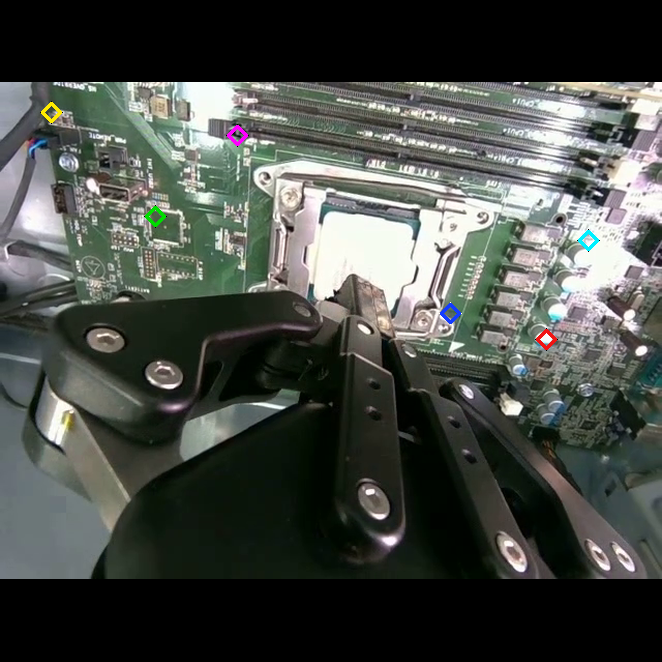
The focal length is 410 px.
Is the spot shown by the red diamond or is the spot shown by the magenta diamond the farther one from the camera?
The spot shown by the red diamond, I'd say.
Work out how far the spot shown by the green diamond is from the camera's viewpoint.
I'd estimate 7.5 in.
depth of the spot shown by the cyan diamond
The spot shown by the cyan diamond sits about 7.0 in away.
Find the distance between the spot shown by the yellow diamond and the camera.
Somewhere near 6.7 in.
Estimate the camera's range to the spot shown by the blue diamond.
Its depth is about 7.9 in.
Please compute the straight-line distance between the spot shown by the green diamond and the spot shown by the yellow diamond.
About 2.2 in.
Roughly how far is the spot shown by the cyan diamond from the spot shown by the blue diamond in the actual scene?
Looks like 2.6 in.
